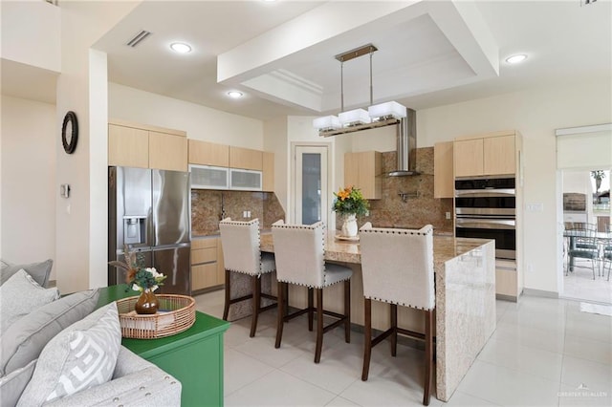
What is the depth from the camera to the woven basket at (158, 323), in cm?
145.5
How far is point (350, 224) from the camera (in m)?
3.412
